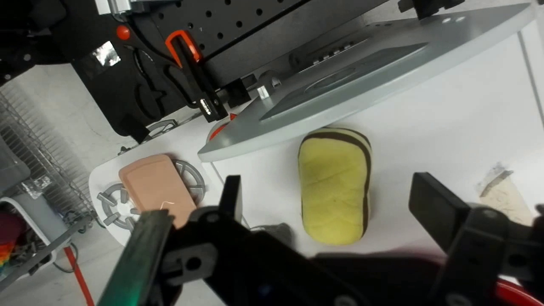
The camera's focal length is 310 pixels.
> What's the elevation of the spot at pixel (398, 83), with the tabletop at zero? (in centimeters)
Approx. 4.9 cm
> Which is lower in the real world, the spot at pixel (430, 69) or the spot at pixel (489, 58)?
The spot at pixel (489, 58)
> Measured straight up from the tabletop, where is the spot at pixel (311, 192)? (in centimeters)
Approx. 4.7 cm
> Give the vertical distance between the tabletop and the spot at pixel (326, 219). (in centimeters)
Approx. 4.9 cm
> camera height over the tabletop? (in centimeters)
Approx. 23.9 cm
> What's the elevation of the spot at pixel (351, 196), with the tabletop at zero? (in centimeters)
Approx. 4.8 cm
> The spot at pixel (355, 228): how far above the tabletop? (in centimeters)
Approx. 4.4 cm
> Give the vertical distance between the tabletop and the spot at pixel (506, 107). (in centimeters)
Approx. 0.0 cm
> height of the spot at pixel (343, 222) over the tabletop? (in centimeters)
Approx. 4.8 cm
